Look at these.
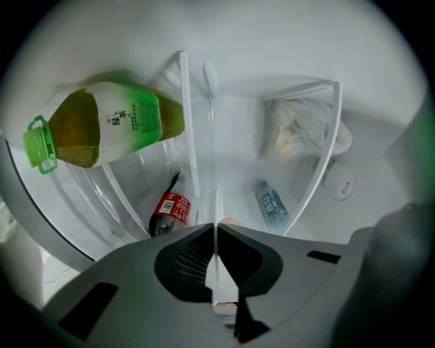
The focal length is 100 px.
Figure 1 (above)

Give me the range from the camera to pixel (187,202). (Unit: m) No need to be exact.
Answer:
0.31
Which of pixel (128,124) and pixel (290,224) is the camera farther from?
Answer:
pixel (290,224)
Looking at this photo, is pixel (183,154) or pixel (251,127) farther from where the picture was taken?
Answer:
pixel (183,154)
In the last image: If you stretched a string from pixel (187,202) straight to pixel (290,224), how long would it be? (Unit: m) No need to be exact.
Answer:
0.29
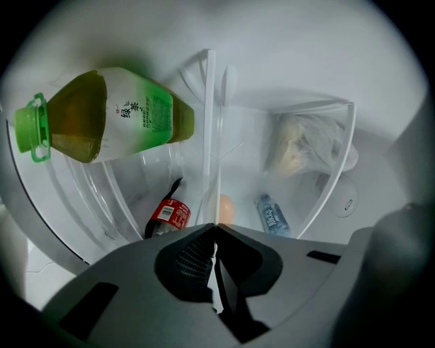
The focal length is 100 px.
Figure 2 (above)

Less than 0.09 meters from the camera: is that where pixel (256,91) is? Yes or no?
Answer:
no
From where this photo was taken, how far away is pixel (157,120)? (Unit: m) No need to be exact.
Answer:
0.10
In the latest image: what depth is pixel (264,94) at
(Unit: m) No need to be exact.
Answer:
0.16
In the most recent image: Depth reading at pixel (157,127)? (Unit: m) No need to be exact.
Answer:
0.10
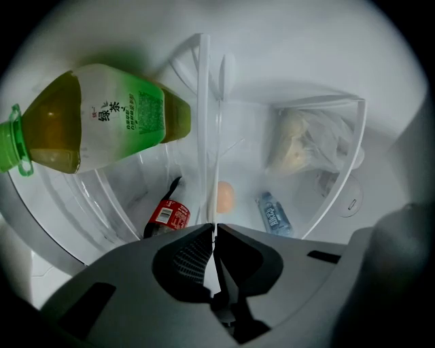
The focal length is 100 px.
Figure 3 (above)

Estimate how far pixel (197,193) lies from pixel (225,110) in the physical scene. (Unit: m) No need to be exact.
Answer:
0.33
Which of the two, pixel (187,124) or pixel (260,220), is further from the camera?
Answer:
pixel (260,220)
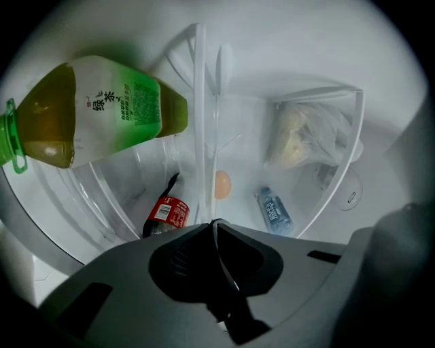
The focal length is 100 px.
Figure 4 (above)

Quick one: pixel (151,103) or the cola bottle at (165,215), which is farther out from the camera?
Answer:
cola bottle at (165,215)
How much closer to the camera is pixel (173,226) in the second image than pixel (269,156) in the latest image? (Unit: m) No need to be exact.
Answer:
0.13
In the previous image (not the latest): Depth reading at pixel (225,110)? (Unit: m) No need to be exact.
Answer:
0.30
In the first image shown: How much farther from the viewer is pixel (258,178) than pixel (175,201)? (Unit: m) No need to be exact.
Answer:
0.17
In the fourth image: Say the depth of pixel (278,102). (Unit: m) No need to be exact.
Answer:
0.25
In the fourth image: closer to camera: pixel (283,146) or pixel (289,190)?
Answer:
pixel (283,146)
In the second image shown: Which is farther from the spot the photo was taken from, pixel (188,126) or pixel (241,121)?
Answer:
pixel (241,121)
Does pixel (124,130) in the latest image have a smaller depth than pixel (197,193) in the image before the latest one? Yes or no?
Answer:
yes
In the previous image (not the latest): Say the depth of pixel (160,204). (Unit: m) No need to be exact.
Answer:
0.27
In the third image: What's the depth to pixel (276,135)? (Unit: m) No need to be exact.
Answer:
0.31
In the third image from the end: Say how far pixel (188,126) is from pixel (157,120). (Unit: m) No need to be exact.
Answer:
0.13
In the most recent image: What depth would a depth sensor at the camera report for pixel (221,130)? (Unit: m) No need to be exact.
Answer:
0.34
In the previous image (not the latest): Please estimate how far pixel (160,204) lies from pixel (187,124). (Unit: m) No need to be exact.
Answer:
0.23
